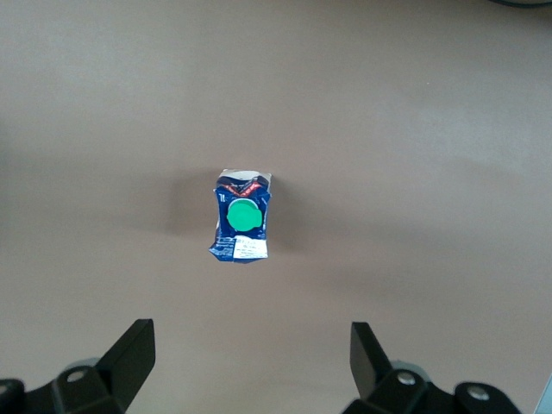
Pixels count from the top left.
In the wrist camera view, aligning the jaws with the green cap at pixel x=244, y=216 takes a move of 22 millimeters left and 31 millimeters up.
Counting only the direction the gripper points, the green cap at pixel x=244, y=216 is ahead of the jaw tips by 182 millimeters.
